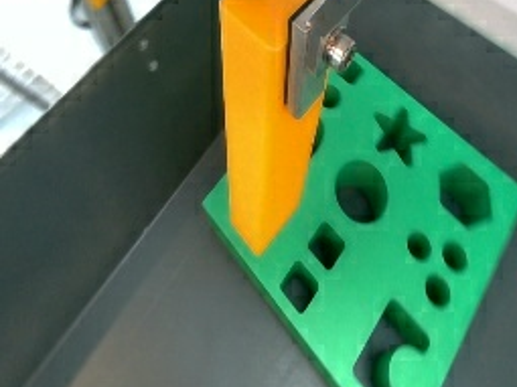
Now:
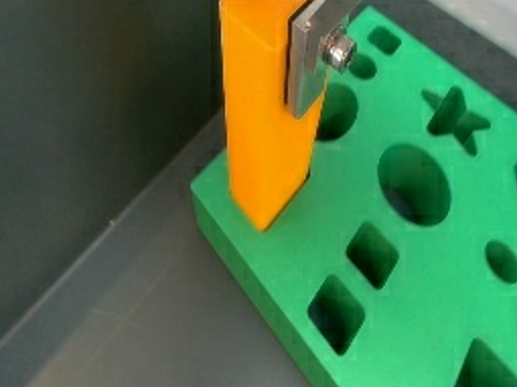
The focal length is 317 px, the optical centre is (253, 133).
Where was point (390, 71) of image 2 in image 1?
[352, 99]
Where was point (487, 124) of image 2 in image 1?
[423, 138]
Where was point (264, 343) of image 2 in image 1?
[256, 309]
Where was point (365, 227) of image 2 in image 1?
[323, 227]
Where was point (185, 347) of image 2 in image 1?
[201, 314]
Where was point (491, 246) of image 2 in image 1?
[415, 233]
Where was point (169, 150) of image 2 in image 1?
[183, 172]
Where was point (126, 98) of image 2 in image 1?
[150, 142]
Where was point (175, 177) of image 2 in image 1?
[188, 191]
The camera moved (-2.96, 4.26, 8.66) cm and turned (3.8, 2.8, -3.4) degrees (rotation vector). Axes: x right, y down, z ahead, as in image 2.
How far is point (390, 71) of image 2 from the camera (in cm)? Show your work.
In image 1: (352, 99)
Lens distortion: small, but non-square pixels can throw off triangulation
Estimated depth ≈ 28.2 cm
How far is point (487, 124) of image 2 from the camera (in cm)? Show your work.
In image 1: (423, 138)
Lens distortion: small
Without the rotation = (423, 138) rotated by (-3.8, -2.8, 3.4) degrees = (403, 168)
Shift in x = 403 − 487 = -84 px
Pixels from centre = 403 − 253 = 150 px
Depth = (focal length × move right − pixels from centre × move ahead) / shift = (317 × (-2.96) − 150 × 8.66) / (-84) = (-938.32 − 1299) / (-84) = -2237.32 / (-84) = 26.6 cm
